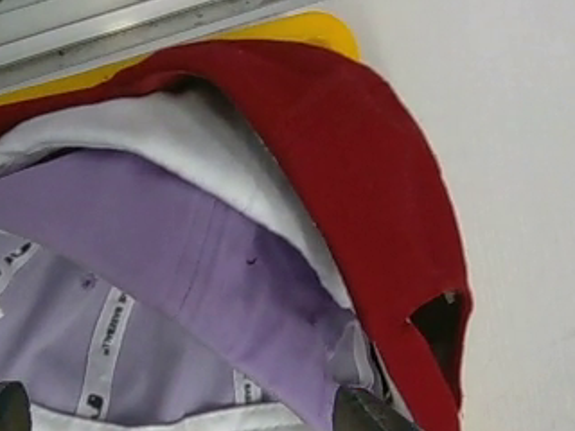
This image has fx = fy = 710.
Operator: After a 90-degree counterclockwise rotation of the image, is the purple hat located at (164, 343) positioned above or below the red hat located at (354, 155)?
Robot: below
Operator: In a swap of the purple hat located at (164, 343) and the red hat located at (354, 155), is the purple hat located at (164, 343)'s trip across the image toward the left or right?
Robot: right
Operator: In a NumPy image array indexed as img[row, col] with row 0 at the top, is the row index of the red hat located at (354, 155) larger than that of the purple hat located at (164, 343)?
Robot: no
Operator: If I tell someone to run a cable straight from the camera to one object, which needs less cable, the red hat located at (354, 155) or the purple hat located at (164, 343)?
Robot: the red hat
